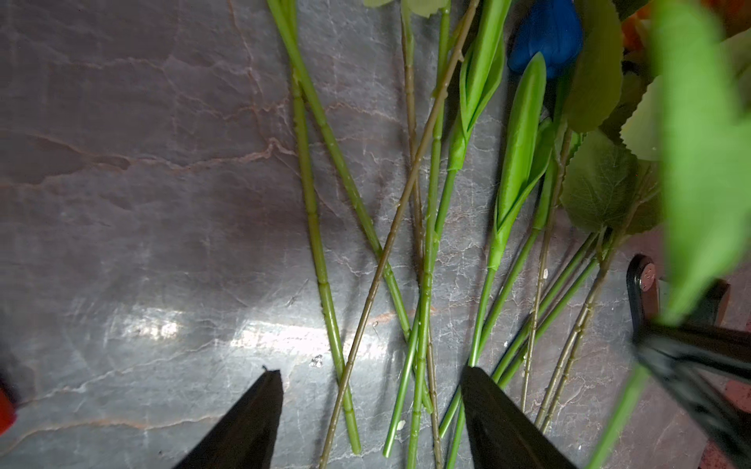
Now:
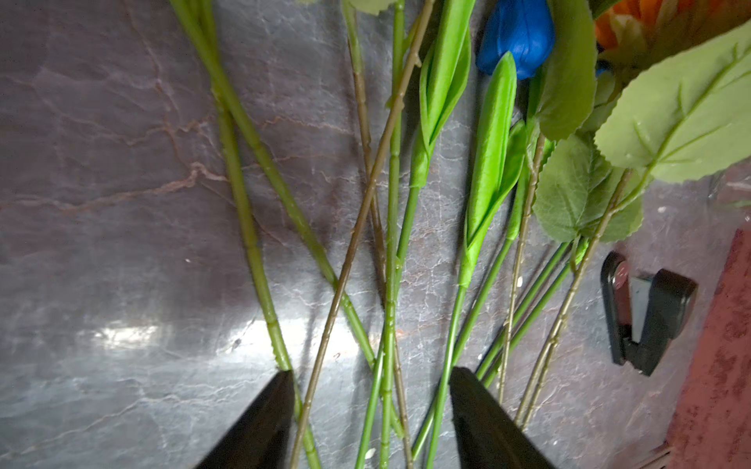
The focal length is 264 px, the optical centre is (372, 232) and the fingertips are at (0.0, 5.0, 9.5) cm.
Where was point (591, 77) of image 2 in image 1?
[617, 75]
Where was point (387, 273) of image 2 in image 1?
[426, 247]
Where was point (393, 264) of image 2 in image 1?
[431, 238]
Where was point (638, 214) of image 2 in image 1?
[664, 206]
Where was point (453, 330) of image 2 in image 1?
[481, 314]
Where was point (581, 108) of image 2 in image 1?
[607, 103]
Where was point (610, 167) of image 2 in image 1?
[635, 162]
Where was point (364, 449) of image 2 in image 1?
[395, 420]
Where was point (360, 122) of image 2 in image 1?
[407, 110]
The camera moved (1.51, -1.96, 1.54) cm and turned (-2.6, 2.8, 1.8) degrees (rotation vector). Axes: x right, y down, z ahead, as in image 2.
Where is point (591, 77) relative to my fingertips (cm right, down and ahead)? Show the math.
In image 1: (617, 75)
Lens distortion: small, but non-square pixels can throw off triangulation
Depth ≈ 11.7 cm
Right of the camera ≈ 9.8 cm
Down from the camera ≈ -6.5 cm
From the fingertips = (right, down, depth) - fingertips = (9.8, -6.5, 11.7) - (0.0, 5.0, 9.5) = (9.8, -11.5, 2.2) cm
Between the fingers? no
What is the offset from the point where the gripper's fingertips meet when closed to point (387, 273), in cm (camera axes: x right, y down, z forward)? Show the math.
In image 1: (426, 247)
Lens distortion: small
Without the rotation = (426, 247) rotated by (2.6, -2.8, -1.8) degrees = (413, 233)
Parallax in y = 233 - 273 = -40 px
Pixels from centre = 233 - 232 = 1 px
Depth = (focal length * move down - pixels from centre * move ahead) / parallax = (264 * (-1.96) - 1 * 1.54) / (-40) = (-517.44 - 1.54) / (-40) = -518.98 / (-40) = 13.0 cm
Right of the camera = (x - centre x) * depth / focal length = (387 - 372) * 13.0 / 264 = 0.7 cm
Down from the camera = (y - centre y) * depth / focal length = (273 - 232) * 13.0 / 264 = 2.0 cm
From the fingertips = (right, down, depth) - fingertips = (0.7, 2.0, 13.0) - (0.0, 5.0, 9.5) = (0.7, -3.0, 3.5) cm
Between the fingers? no
